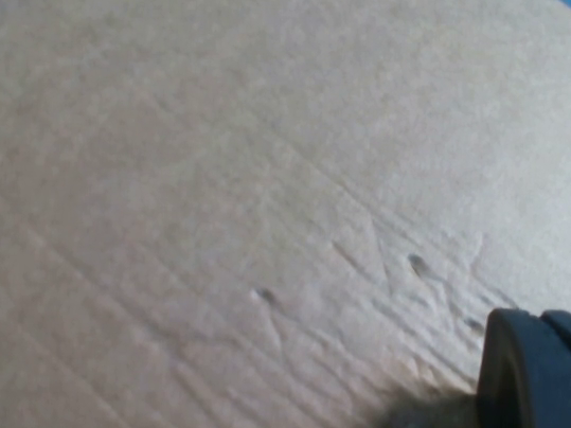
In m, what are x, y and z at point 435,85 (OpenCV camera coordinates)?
(0.040, -0.034, 0.172)

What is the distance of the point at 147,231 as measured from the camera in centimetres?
11.6

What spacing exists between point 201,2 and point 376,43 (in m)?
0.048

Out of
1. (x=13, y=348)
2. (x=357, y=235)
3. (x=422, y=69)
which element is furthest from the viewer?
(x=422, y=69)

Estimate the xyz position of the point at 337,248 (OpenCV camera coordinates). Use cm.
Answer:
(1.0, 0.7, 12.8)

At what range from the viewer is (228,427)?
0.100 meters

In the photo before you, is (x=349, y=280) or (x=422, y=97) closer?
(x=349, y=280)

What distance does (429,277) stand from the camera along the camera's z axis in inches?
5.26

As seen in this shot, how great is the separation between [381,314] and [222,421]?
0.039m

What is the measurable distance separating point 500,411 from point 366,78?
0.090m

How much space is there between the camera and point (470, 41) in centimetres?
19.1

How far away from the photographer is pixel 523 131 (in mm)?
174

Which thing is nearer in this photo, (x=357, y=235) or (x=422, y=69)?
(x=357, y=235)

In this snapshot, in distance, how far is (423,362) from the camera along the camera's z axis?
12.1 cm

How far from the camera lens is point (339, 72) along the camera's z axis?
0.529 feet

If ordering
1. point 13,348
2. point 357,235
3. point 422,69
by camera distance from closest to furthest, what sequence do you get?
point 13,348 → point 357,235 → point 422,69

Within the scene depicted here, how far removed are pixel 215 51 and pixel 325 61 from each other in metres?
0.029

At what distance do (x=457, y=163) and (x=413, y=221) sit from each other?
0.026 metres

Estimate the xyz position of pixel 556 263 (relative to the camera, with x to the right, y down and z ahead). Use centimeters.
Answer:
(6.2, 1.1, 14.9)

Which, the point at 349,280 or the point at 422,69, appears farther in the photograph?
the point at 422,69

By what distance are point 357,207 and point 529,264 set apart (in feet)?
0.139

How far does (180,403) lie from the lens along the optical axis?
0.328 feet

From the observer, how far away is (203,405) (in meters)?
0.101
